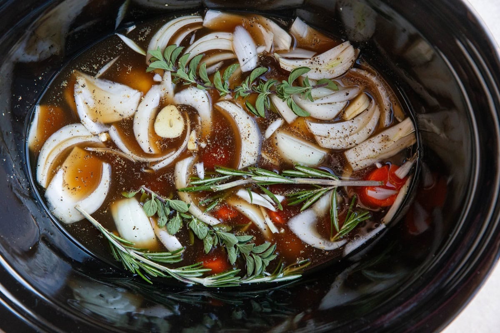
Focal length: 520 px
Operator: The rosemary sprig at (197, 269): how long?
Robot: Approx. 14.7 centimetres
Operator: Can u tell how long the sliced white onion at (324, 62) is
Robot: Approx. 4.8 centimetres
Operator: Determine the distance from the red tomato piece at (386, 186) to the sliced garlic at (169, 123).
Robot: Approx. 14.5 centimetres
Operator: I need the width of the red tomato piece at (386, 186).
Robot: Approx. 3.3 centimetres
Operator: The onion wedge at (150, 112) length?
Robot: Approx. 5.1 centimetres
Operator: How wide must the gripper open to fit around the sliced garlic at (169, 123)?
Robot: Approx. 1.9 centimetres
Operator: Camera-to-red tomato piece at (386, 186) range?
Robot: Approx. 33.4 centimetres
